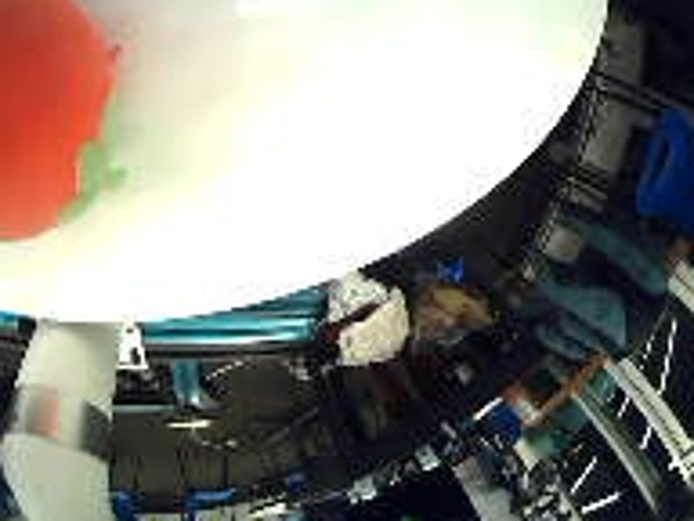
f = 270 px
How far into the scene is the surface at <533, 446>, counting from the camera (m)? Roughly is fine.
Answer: The surface at <533, 446> sits about 2.37m away.
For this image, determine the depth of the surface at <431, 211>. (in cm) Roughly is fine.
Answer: Close to 25cm.
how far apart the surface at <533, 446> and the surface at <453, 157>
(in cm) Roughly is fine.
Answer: approx 373cm
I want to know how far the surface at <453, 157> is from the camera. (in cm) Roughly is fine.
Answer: 22cm, roughly.
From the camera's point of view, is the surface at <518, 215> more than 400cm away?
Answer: no
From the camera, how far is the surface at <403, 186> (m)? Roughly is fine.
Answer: The camera is 0.22m from the surface at <403, 186>.
